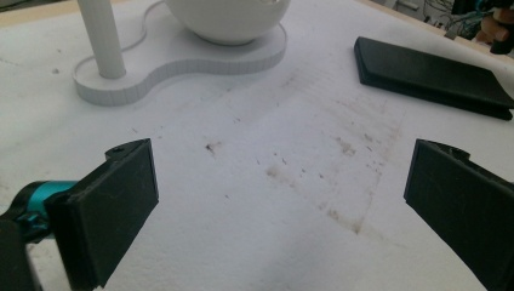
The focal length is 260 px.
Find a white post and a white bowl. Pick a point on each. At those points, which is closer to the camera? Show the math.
White post: at (112, 63), depth ≈ 20.7 cm
White bowl: at (229, 22), depth ≈ 24.1 cm
Depths: 20.7 < 24.1
Answer: white post
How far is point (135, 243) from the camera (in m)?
0.144
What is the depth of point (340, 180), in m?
0.203
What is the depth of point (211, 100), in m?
0.238
